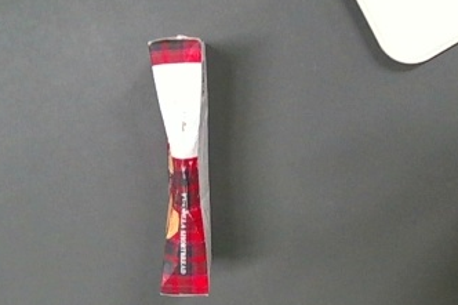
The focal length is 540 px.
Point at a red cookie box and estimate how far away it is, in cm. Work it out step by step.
Position in the image: (181, 188)
Endpoints: (176, 37), (189, 295)
Apparent size = sqrt((189 - 176)**2 + (295 - 37)**2) = 258 px
Real size ~ 21.0 cm
Depth = focal length * real size / apparent size = 540 * 21.0 / 258 = 44.0 cm
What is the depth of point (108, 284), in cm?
56.3
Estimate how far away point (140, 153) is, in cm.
53.0
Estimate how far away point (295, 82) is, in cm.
51.2
